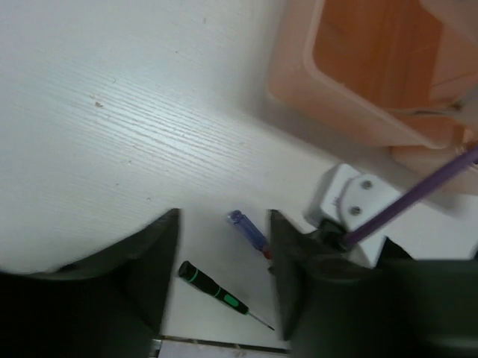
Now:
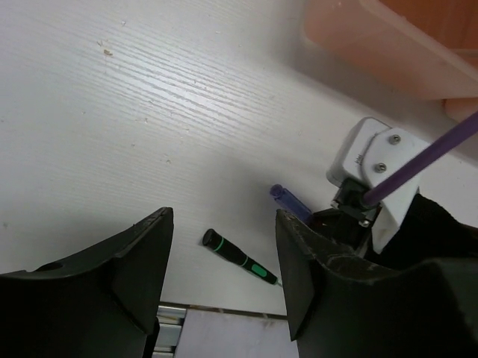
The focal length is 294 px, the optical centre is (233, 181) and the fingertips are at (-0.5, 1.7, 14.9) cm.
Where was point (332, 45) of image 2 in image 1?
[292, 101]
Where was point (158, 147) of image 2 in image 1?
[140, 186]
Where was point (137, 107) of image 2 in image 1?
[122, 151]
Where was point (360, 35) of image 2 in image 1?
[313, 95]
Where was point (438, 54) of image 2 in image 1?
[373, 112]
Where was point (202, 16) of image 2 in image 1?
[181, 75]
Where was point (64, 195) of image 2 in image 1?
[52, 229]
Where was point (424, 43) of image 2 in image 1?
[361, 104]
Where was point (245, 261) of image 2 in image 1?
[217, 291]
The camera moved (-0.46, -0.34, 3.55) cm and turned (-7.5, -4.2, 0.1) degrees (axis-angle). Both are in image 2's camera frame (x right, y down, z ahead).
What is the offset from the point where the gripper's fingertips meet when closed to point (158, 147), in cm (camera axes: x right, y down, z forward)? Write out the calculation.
Match in image 1: (140, 186)
Lens distortion: small
Corrected for the turn = (140, 186) rotated by (7.5, 4.2, -0.1) degrees = (163, 148)
Shift in x = 163 − 158 = 5 px, too small to triangulate
Estimated depth ≈ 26.8 cm
Right of the camera = (x − centre x) × depth / focal length = (158 − 233) × 26.8 / 294 = -6.8 cm
Down from the camera = (y − centre y) × depth / focal length = (147 − 181) × 26.8 / 294 = -3.1 cm
Offset = (right, down, depth) − fingertips = (-6.8, -3.1, 26.8) − (-0.5, 1.7, 14.9) = (-6.3, -4.8, 11.9) cm
Between the fingers? no
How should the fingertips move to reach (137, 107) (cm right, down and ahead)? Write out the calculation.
Match in image 1: (122, 151)
Lens distortion: small
Corrected for the turn = (122, 151) rotated by (7.5, 4.2, -0.1) degrees = (144, 113)
Shift in x = 144 − 137 = 7 px, too small to triangulate
Estimated depth ≈ 25.9 cm
Right of the camera = (x − centre x) × depth / focal length = (137 − 233) × 25.9 / 294 = -8.5 cm
Down from the camera = (y − centre y) × depth / focal length = (107 − 181) × 25.9 / 294 = -6.5 cm
Offset = (right, down, depth) − fingertips = (-8.5, -6.5, 25.9) − (-0.5, 1.7, 14.9) = (-8.0, -8.2, 11.0) cm
Between the fingers? no
